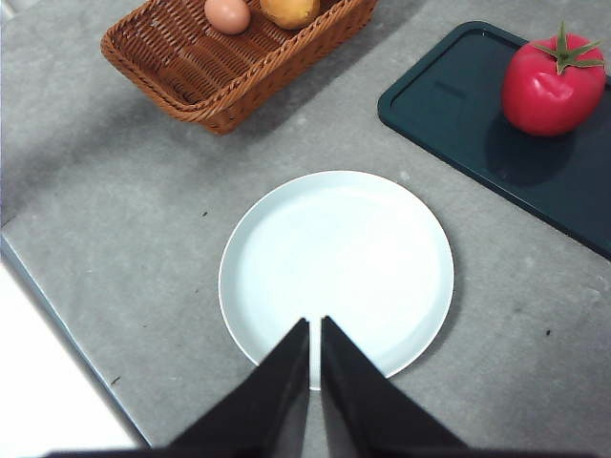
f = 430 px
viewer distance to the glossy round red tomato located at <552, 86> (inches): 13
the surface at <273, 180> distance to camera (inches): 16
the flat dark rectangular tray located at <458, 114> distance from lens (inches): 16
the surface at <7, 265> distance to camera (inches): 16
